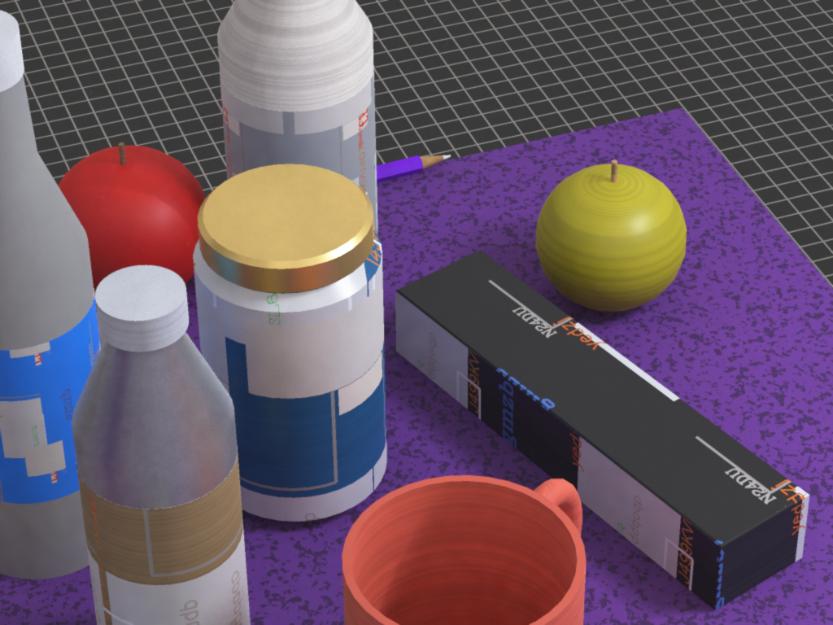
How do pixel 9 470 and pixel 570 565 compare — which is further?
pixel 9 470

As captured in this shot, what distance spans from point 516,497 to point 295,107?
9.18 inches

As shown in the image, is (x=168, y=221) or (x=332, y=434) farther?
(x=168, y=221)

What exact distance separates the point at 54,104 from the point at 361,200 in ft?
5.11

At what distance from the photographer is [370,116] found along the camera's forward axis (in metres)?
1.05

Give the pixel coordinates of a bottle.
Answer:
(158, 465)

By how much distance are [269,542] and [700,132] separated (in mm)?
346

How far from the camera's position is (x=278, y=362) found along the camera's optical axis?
924 mm

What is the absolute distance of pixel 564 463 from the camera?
988 millimetres

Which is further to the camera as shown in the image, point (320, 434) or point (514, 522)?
point (320, 434)

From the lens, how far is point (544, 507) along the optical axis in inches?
33.65

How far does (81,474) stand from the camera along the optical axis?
845mm

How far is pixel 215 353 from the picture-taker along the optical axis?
3.077ft

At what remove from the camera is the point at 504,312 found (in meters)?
1.03

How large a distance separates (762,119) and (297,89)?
1.45m

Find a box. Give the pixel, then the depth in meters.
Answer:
(603, 428), 0.972 meters

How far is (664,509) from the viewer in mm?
941

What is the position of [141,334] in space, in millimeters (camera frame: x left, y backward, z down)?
(90, -804, 7)

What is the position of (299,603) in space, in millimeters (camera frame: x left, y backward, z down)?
(45, -947, 112)
